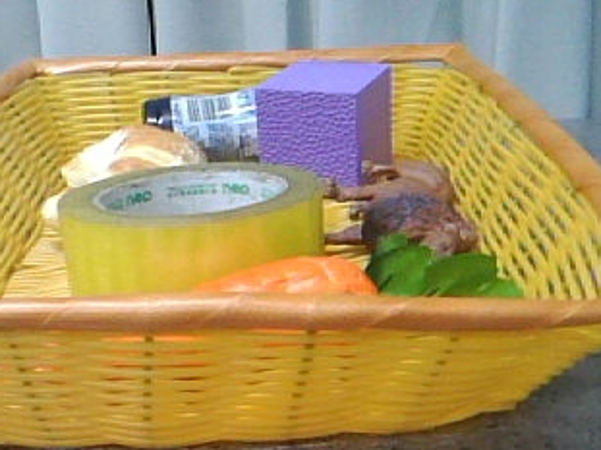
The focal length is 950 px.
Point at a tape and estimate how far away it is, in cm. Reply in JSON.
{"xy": [188, 223], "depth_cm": 34.7}
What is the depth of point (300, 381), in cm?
28.3
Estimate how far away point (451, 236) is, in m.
0.420
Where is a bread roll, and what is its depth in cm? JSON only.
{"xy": [130, 153], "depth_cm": 48.1}
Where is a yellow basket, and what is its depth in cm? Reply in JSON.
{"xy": [196, 371], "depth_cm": 27.9}
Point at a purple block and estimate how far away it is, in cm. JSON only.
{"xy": [325, 118], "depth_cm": 51.2}
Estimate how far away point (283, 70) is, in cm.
54.9
